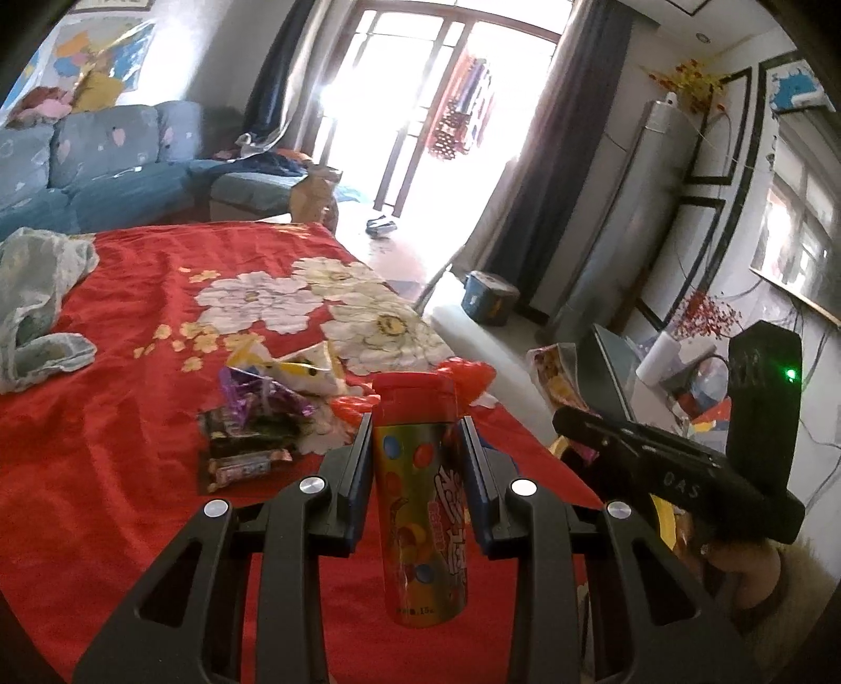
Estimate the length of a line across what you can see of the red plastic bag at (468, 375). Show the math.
Physical size ~ 4.3 cm
Opposite edges: (456, 357), (481, 396)
Size in the image = sqrt((481 - 456)**2 + (396 - 357)**2) = 46 px
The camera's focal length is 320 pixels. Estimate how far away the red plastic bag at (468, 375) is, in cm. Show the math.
Depth = focal length * physical size / size in the image = 320 * 4.3 / 46 = 29.9 cm
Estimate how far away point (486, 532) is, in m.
0.07
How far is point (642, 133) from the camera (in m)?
1.21
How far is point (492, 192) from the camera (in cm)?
181.3
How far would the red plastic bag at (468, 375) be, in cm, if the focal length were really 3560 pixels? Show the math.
Depth = focal length * physical size / size in the image = 3560 * 4.3 / 46 = 332.8 cm
